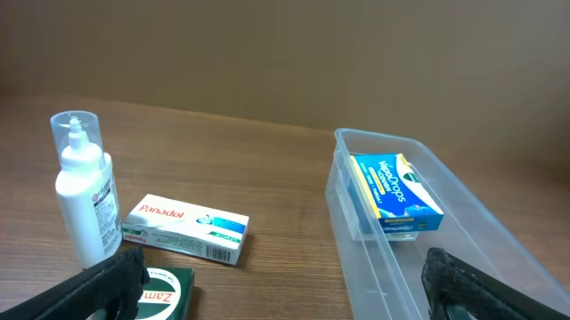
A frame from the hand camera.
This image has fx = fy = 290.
Guess how far the point at column 187, row 305 is from the lens. Reply in plain English. Approximately 23.2 cm.
Who's closer to the camera, the point at column 540, row 246 or the point at column 215, row 285? Reply in plain English. It's the point at column 215, row 285.
What distance is there between the point at column 76, row 28 and the point at column 180, row 165? Reply in plain English. Estimated: 32.8 cm.
Work out whether the point at column 118, row 144 or the point at column 177, row 79 is the more distant one. Reply in plain English. The point at column 177, row 79 is further away.
distance the point at column 177, row 79 and the point at column 540, row 246
Reply in plain English. ~65.7 cm
Please tell me the depth of the point at column 180, row 165 as seen from the camera. Reply in plain English. The point at column 180, row 165 sits about 42.5 cm away.
